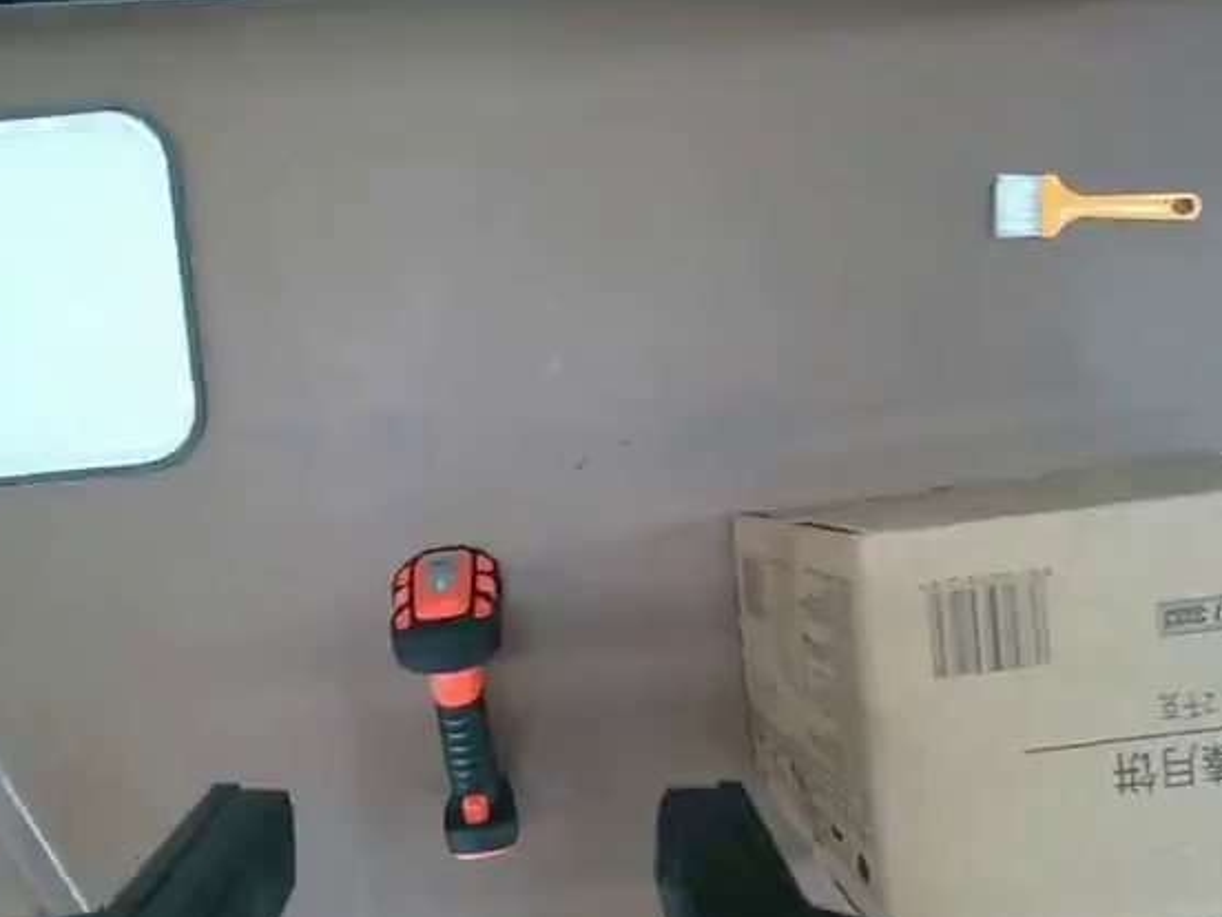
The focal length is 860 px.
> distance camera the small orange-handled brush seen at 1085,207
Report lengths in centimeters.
It's about 59.9 centimeters away.
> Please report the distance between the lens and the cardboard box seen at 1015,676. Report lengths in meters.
It's about 0.379 meters away.
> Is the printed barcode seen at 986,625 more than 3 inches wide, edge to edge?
No.
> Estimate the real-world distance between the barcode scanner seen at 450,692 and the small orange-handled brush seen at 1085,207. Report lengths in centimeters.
Around 55.5 centimeters, point to point.
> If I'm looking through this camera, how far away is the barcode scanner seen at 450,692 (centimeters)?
Approximately 53.9 centimeters.
